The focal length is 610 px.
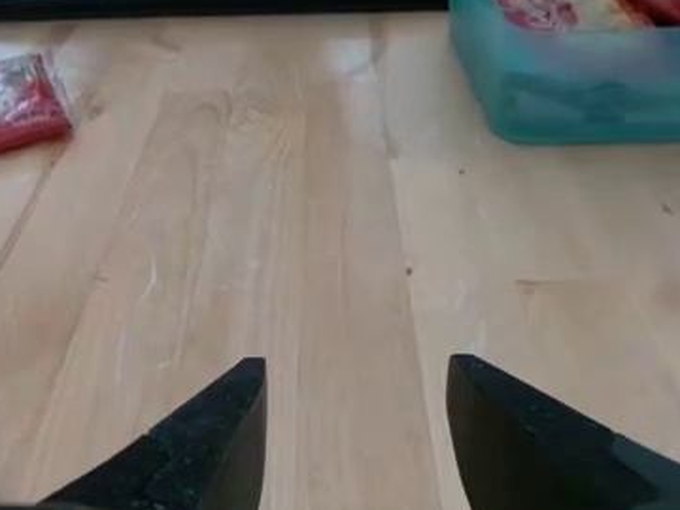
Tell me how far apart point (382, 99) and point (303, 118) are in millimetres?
55

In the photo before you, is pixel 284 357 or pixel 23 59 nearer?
pixel 284 357

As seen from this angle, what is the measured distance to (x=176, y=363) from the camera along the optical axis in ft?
0.76

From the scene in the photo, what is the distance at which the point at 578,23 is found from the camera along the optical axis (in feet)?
1.23

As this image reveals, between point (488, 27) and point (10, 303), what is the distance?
0.905 ft

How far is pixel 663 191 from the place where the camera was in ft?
1.05

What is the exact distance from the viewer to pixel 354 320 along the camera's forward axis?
0.826 ft

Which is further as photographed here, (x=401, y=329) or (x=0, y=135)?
(x=0, y=135)

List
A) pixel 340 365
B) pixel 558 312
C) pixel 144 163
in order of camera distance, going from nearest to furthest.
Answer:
1. pixel 340 365
2. pixel 558 312
3. pixel 144 163

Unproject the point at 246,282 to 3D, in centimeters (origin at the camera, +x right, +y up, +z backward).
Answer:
(-4.2, -1.2, -26.6)

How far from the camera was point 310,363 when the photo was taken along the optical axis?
0.23 m

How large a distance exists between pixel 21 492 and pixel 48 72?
30.2 cm

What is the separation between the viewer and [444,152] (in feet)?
1.14

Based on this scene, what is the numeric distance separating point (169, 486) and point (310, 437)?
0.16 m

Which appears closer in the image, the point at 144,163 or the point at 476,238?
the point at 476,238

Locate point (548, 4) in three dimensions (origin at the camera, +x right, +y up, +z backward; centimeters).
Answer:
(12.9, 15.5, -39.3)

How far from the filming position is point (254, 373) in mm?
97

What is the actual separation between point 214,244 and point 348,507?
14.1cm

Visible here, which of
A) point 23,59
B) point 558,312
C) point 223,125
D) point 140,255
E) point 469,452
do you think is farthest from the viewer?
point 23,59

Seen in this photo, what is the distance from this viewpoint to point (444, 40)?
0.46 metres

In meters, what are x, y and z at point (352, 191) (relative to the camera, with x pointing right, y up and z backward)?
(0.006, 0.032, -0.318)

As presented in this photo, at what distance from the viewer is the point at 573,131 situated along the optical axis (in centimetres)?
33.6

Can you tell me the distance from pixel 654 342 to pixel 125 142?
0.29 m
